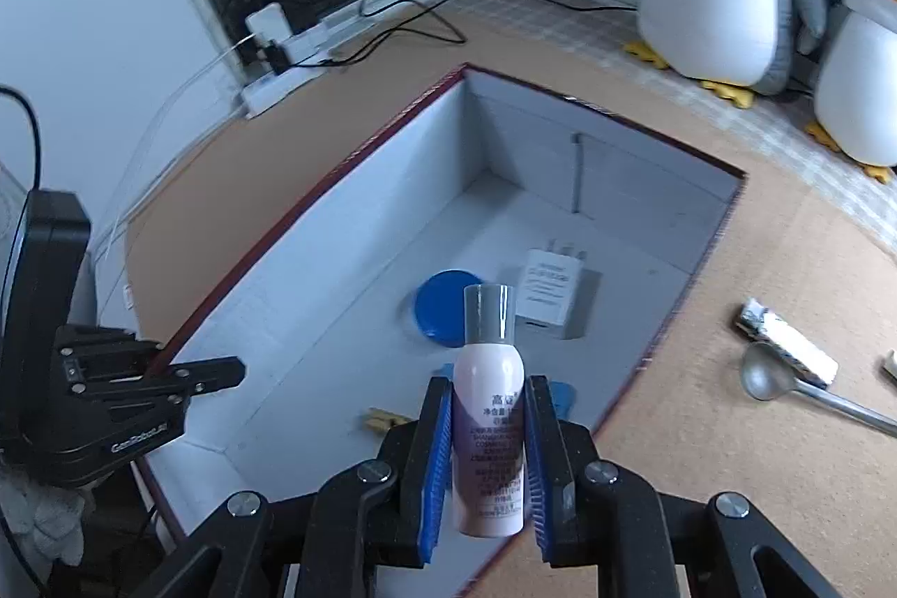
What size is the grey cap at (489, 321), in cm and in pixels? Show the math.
Actual size ≈ 1.8 cm
Endpoints: (489, 283), (489, 342)
Size in pixels = 342 - 283 = 59 px
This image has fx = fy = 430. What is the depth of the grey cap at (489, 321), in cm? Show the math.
Distance from the camera = focal length · actual size / size in pixels = 430 · 1.8 / 59 = 13.1 cm
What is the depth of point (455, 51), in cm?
45.8
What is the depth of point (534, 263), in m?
0.27
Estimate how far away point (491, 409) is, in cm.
11.1
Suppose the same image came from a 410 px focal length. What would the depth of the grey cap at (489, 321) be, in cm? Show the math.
Distance from the camera = focal length · actual size / size in pixels = 410 · 1.8 / 59 = 12.5 cm
